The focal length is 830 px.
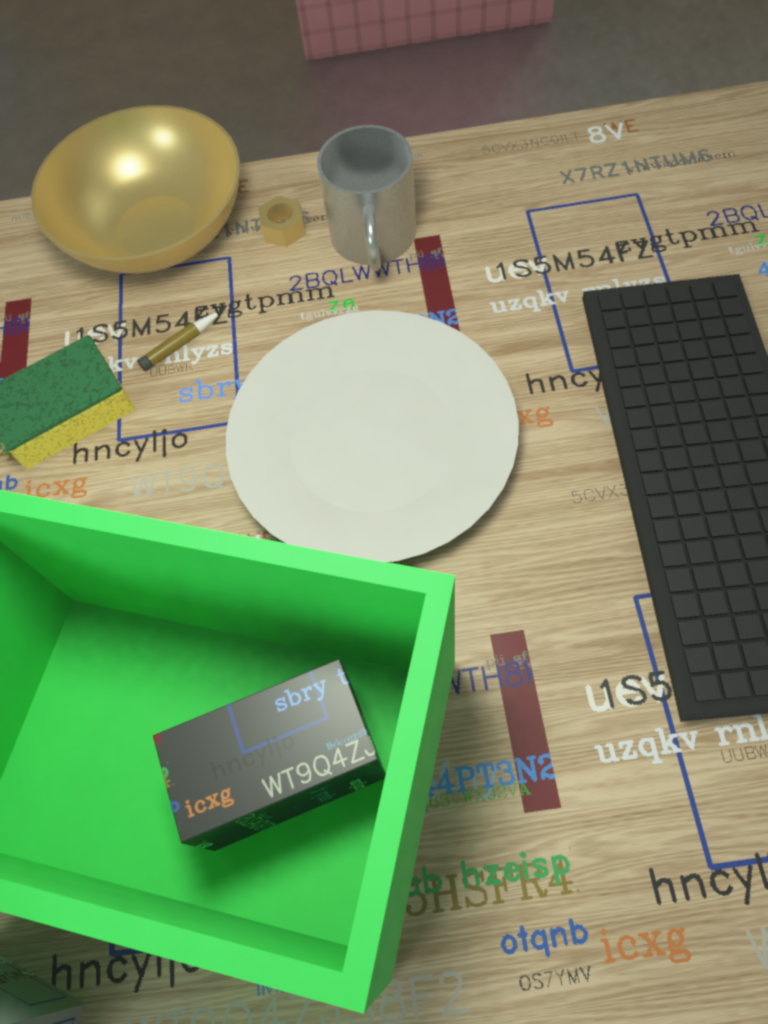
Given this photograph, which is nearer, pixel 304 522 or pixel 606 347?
pixel 304 522

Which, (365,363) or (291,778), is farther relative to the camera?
(365,363)

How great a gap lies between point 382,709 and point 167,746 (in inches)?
5.82

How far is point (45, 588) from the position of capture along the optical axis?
0.580 meters

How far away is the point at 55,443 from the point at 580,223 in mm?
493

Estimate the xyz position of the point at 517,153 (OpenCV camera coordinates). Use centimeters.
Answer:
(12.7, -34.1, 78.7)

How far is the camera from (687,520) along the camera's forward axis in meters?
0.595

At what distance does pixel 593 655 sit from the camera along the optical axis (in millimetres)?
575

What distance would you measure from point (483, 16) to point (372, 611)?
1.743 m

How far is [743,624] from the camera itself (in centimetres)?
55.9

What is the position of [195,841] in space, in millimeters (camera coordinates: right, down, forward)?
(-110, 192, 481)

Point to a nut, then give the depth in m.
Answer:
(280, 213), 0.766 m

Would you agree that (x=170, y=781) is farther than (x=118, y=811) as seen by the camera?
No

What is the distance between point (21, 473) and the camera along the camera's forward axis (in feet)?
2.215

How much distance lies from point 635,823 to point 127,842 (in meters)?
0.329

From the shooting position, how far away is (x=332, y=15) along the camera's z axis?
1.741 meters

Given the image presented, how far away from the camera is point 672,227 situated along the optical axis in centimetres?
73.4

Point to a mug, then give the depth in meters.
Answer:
[371,210], 0.673 meters

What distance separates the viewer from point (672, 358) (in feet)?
2.148
